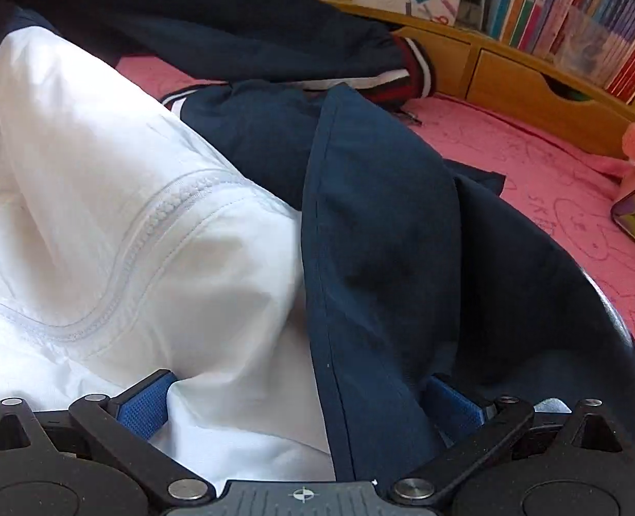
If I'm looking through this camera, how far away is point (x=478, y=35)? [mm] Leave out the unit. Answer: 355
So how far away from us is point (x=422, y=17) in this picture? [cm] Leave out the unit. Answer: 35.5
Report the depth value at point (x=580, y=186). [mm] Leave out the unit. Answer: 341
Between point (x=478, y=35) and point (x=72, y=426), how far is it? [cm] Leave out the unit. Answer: 47.0
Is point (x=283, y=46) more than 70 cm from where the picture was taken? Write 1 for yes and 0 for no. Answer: 0
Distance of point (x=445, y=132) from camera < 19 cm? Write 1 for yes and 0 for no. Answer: 0
